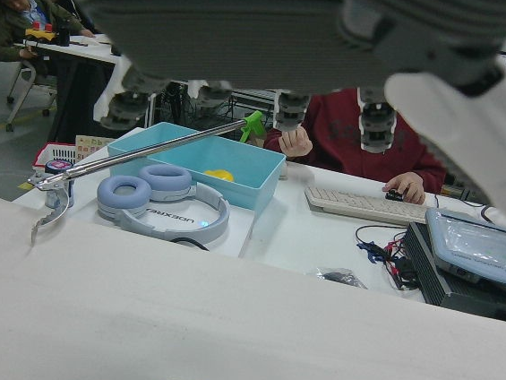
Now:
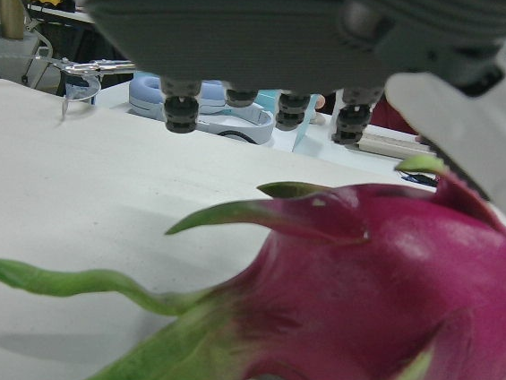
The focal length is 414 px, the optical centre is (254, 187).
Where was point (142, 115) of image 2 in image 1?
[107, 218]
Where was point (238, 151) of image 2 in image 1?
[186, 264]
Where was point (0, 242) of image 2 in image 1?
out of view
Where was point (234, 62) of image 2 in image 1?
on the gripper
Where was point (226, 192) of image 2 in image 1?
[163, 325]
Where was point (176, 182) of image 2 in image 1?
[121, 318]
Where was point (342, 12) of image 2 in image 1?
on the gripper
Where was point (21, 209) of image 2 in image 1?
out of view
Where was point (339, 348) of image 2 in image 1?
out of view
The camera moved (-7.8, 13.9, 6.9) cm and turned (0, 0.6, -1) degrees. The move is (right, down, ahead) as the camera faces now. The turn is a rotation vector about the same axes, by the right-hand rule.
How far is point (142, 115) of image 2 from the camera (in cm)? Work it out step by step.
Same point in image 1: (107, 218)
Lens distortion: small
Corrected for the turn = (107, 218) rotated by (0, -0.6, 1) degrees = (102, 215)
Shift in y = 215 - 115 = 100 px
Pixels from centre = 215 - 187 = 28 px
Depth = (focal length * move down - pixels from centre * move ahead) / shift = (414 * 13.9 - 28 * 6.9) / 100 = (5754.6 - 193.2) / 100 = 5561.4 / 100 = 55.6 cm
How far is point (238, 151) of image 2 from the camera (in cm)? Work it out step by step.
Same point in image 1: (186, 264)
Lens distortion: small
Corrected for the turn = (186, 264) rotated by (0, -0.6, 1) degrees = (180, 263)
Shift in y = 263 - 151 = 112 px
Pixels from centre = 263 - 187 = 76 px
Depth = (focal length * move down - pixels from centre * move ahead) / shift = (414 * 13.9 - 76 * 6.9) / 112 = (5754.6 - 524.4) / 112 = 5230.2 / 112 = 46.7 cm
